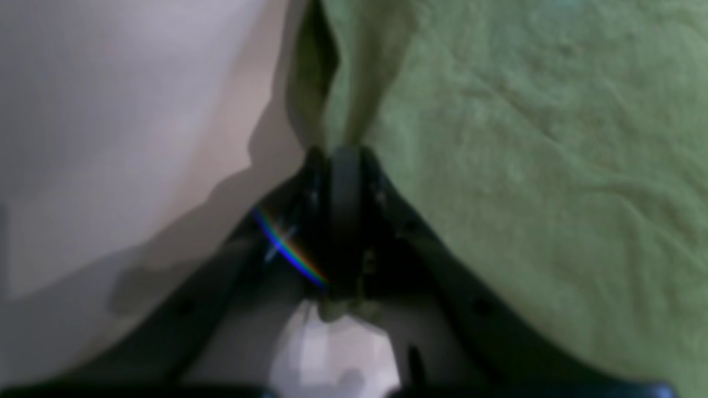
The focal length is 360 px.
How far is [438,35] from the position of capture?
136mm

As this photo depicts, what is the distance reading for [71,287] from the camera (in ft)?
0.314

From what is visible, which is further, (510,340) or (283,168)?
(283,168)

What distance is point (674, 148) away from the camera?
0.546ft

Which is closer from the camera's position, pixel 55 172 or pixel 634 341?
pixel 55 172

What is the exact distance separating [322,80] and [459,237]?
0.246 feet

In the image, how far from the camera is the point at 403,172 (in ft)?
0.431

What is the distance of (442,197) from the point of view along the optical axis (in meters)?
0.136

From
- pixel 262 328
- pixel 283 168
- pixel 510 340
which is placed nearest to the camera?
pixel 510 340

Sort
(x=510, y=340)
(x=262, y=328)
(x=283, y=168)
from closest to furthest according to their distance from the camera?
(x=510, y=340)
(x=262, y=328)
(x=283, y=168)

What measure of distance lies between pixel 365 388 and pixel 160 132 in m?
0.105

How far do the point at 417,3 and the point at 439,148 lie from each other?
2.11 inches

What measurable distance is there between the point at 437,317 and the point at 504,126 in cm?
10.1

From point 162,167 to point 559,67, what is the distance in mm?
157

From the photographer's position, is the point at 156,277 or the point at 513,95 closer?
the point at 156,277

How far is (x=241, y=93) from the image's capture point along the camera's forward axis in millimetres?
111

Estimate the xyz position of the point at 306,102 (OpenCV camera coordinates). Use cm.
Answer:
(-1.6, -3.2, 11.8)

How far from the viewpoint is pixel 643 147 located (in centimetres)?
16.3

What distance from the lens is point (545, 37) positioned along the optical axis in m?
0.152

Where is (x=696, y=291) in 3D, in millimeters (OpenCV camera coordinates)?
(149, 40, 165)

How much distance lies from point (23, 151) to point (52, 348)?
0.175 feet

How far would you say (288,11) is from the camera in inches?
4.55

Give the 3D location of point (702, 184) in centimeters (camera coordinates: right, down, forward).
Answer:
(15.7, -0.7, 16.8)
